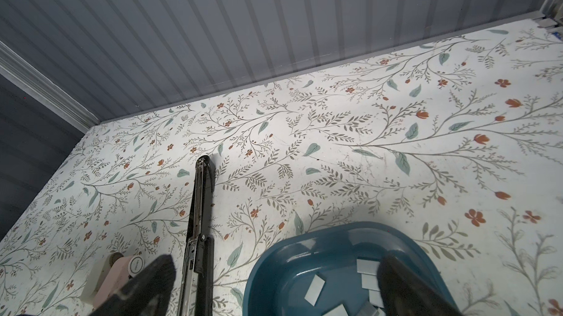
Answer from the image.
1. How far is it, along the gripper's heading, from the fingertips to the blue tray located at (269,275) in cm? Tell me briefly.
The blue tray located at (269,275): 7.7 centimeters.
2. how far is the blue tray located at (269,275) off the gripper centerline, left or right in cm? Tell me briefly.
About 0.5 centimeters to the left, I think.
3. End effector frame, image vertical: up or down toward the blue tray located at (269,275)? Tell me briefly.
Nudge it down.
